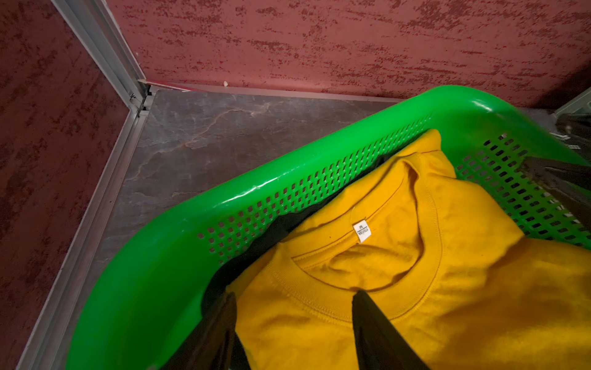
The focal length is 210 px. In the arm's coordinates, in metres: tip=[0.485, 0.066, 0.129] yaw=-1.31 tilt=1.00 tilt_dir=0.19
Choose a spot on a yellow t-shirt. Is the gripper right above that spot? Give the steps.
Yellow t-shirt: at (483, 294)
Spot straight below the gripper: (284, 304)
Offset right in the image: about 0.178 m
Offset up in the image: about 0.006 m
Image right, in the arm's axes = (cos(yaw), sin(yaw)) = (cos(-1.31), sin(-1.31)) = (0.258, -0.966)
Image up, in the arm's axes = (-sin(yaw), cos(yaw)) = (0.966, 0.258)
Move = offset right * image right + offset up * image up = 0.178 * (0.258, -0.966) + 0.006 * (0.966, 0.258) = (0.052, -0.170) m
Goal = tip + move = (0.485, 0.066) + (0.052, -0.170) = (0.537, -0.104) m
Length of the move = sqrt(0.052^2 + (-0.170)^2) = 0.178 m
Lined up (within 0.02 m)? 0.178 >= 0.02, so no
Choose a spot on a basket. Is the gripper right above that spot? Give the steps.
Basket: at (140, 315)
Spot straight below the gripper: (284, 304)
Offset right in the image: about -0.082 m
Offset up in the image: about -0.006 m
Image right, in the arm's axes = (cos(yaw), sin(yaw)) = (cos(-1.31), sin(-1.31)) = (0.258, -0.966)
Image up, in the arm's axes = (-sin(yaw), cos(yaw)) = (0.966, 0.258)
Move = offset right * image right + offset up * image up = -0.082 * (0.258, -0.966) + (-0.006) * (0.966, 0.258) = (-0.027, 0.078) m
Goal = tip + move = (0.485, 0.066) + (-0.027, 0.078) = (0.458, 0.144) m
Length of the move = sqrt((-0.027)^2 + 0.078^2) = 0.083 m
Lined up (within 0.02 m)? 0.083 >= 0.02, so no
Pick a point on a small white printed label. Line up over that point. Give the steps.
Small white printed label: at (362, 229)
Spot straight below the gripper: (284, 304)
Offset right in the image: about 0.075 m
Offset up in the image: about 0.060 m
Image right, in the arm's axes = (cos(yaw), sin(yaw)) = (cos(-1.31), sin(-1.31)) = (0.258, -0.966)
Image up, in the arm's axes = (-sin(yaw), cos(yaw)) = (0.966, 0.258)
Move = offset right * image right + offset up * image up = 0.075 * (0.258, -0.966) + 0.060 * (0.966, 0.258) = (0.077, -0.057) m
Goal = tip + move = (0.485, 0.066) + (0.077, -0.057) = (0.562, 0.009) m
Length of the move = sqrt(0.077^2 + (-0.057)^2) = 0.096 m
Lined up to begin with (within 0.02 m)? 0.096 >= 0.02, so no
